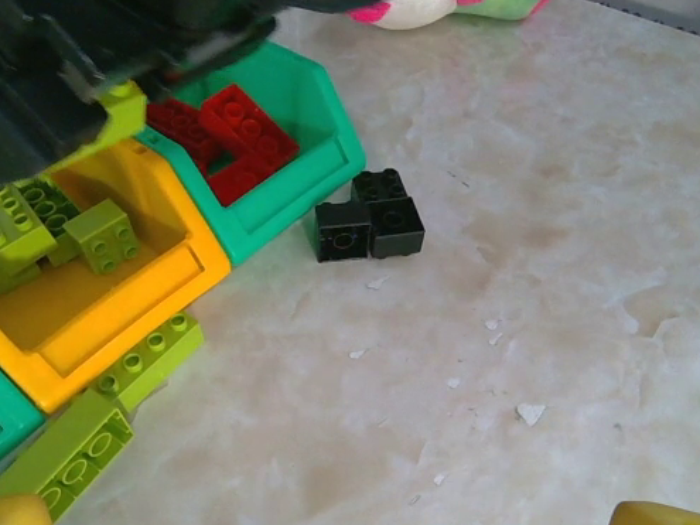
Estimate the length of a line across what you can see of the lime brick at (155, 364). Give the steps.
True size: about 2.3 cm
Edges: (137, 345), (166, 376)
Size in the image = sqrt((166 - 137)^2 + (376 - 345)^2) = 42 px
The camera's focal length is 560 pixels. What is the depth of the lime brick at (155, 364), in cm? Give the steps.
Depth = focal length * true size / size in the image = 560 * 2.3 / 42 = 30.7 cm
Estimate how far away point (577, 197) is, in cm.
38.8
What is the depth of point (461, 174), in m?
0.401
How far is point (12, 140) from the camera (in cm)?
15.3
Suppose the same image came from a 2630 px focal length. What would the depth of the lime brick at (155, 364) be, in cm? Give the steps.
Depth = focal length * true size / size in the image = 2630 * 2.3 / 42 = 144.0 cm
